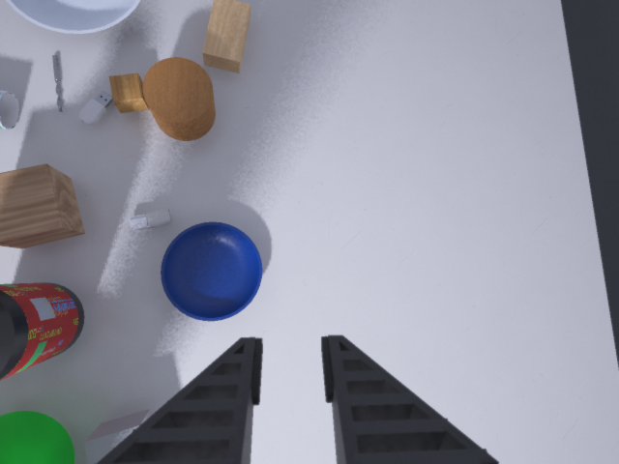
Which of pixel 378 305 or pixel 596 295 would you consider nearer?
pixel 378 305

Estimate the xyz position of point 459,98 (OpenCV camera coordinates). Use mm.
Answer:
(173, -154, 466)

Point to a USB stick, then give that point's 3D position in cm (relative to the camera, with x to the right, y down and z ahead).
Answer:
(96, 108), at (-20.1, -11.6, 38.3)

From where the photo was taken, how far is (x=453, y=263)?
44.2cm

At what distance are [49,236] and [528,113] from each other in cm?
52.0

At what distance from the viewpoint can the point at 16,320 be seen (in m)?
0.258

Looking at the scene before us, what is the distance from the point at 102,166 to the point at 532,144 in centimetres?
47.1

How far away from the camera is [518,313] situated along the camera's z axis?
45.0 cm

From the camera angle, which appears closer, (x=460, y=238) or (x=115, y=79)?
(x=115, y=79)

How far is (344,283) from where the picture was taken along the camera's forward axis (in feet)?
1.371

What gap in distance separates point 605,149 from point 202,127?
5.004 ft

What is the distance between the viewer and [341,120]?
1.432 feet

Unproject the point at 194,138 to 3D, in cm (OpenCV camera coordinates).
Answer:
(-11.4, -9.3, 40.2)

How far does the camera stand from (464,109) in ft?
1.527

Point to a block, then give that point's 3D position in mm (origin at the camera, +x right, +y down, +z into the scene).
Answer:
[128, 93], at (-167, -128, 373)

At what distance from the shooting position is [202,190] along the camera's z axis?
40.2 cm

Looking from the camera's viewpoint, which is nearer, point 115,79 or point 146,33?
point 115,79

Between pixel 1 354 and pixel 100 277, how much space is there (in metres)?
0.135

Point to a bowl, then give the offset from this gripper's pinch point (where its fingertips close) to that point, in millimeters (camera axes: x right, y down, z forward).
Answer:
(211,272), offset (-89, 4, 262)

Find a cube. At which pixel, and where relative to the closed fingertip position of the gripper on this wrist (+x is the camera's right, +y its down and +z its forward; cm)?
[37,207], offset (-21.2, -5.4, 19.5)

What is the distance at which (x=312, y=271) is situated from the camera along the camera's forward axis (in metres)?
0.413

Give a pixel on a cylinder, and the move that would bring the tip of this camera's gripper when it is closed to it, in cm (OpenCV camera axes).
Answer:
(180, 98), offset (-10.8, -15.3, 22.7)
